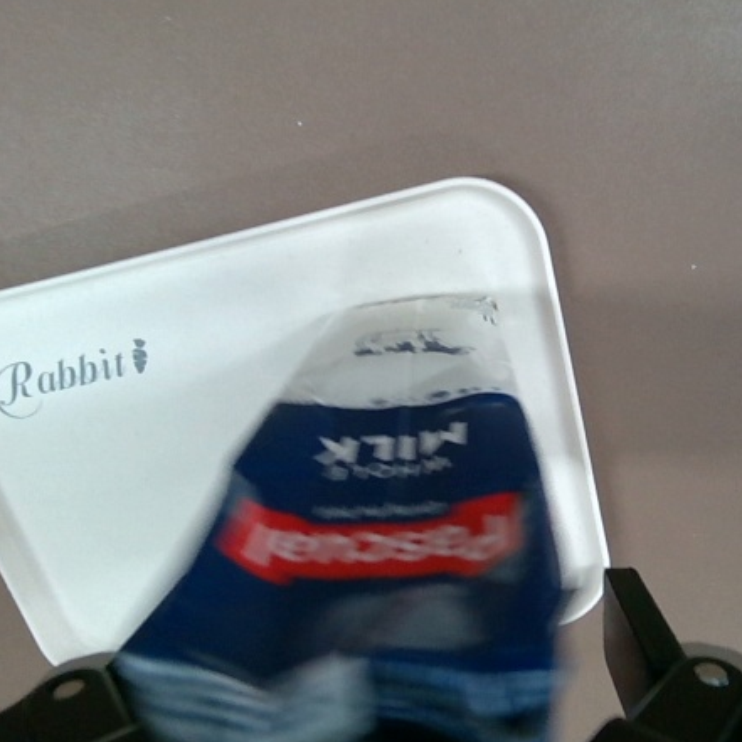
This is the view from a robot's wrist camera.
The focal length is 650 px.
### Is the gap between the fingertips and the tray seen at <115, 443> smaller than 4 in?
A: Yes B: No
B

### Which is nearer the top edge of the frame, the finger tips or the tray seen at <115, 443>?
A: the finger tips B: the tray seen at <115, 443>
B

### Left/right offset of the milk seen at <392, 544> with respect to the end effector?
Left: 0.1 in

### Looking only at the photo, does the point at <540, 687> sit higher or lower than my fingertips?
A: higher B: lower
B

